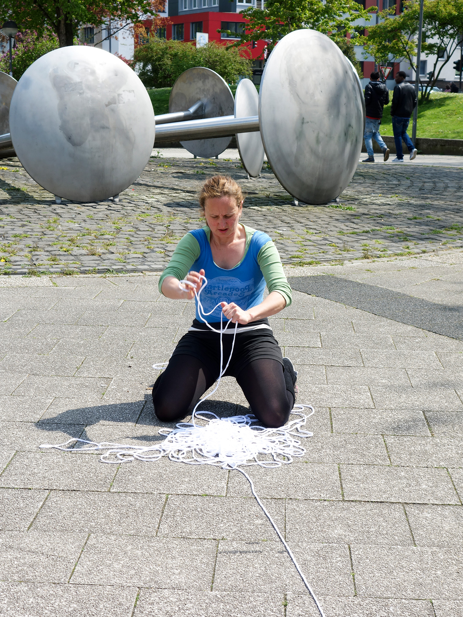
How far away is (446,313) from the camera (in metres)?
6.16

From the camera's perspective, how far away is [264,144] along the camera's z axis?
1016 centimetres

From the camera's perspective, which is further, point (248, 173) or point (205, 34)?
point (205, 34)

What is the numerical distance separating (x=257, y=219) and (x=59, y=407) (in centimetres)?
667

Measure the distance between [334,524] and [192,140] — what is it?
50.5 feet

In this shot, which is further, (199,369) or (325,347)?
(325,347)

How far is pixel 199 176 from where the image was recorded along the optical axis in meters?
15.1

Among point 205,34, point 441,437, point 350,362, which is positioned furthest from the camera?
point 205,34

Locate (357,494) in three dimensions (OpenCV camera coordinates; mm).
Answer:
(579, 854, 3225)

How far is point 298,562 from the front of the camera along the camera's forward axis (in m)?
2.70

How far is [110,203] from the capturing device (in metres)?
11.4

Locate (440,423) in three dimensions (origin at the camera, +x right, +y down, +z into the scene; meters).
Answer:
(1.19, 0.66, 3.98)

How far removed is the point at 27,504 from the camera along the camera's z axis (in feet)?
10.2

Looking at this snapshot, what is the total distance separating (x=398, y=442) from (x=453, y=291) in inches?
136

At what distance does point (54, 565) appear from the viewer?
2.65 m

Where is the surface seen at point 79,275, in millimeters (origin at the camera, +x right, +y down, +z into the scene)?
(-1571, -336, 7234)

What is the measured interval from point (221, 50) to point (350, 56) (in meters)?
14.6

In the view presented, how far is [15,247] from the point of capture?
328 inches

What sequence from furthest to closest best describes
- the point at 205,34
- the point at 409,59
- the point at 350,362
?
1. the point at 205,34
2. the point at 409,59
3. the point at 350,362

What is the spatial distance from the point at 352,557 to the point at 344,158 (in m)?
8.91

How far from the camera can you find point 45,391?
4375 mm

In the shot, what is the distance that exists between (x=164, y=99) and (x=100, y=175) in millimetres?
21292

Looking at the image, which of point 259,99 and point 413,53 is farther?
point 413,53
